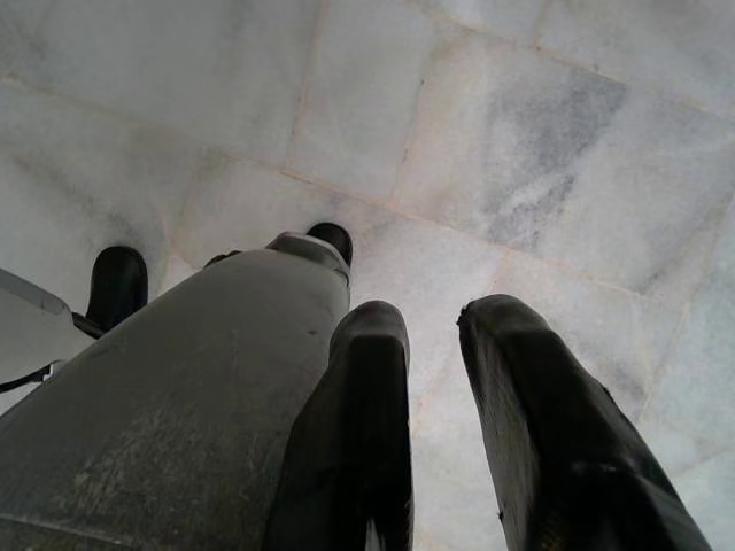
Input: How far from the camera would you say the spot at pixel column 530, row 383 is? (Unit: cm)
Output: 6.7
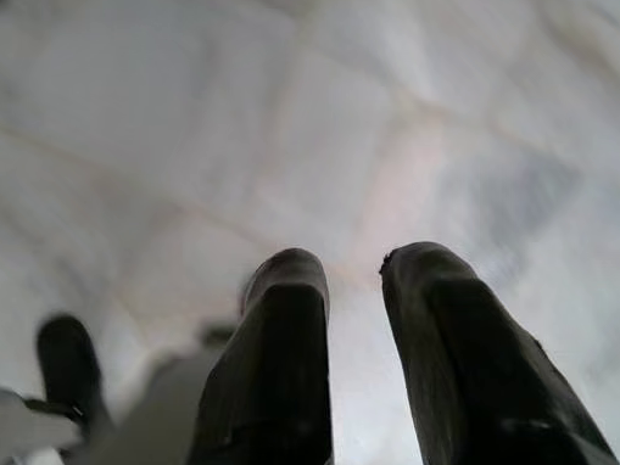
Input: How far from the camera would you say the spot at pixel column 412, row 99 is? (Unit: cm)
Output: 65.7
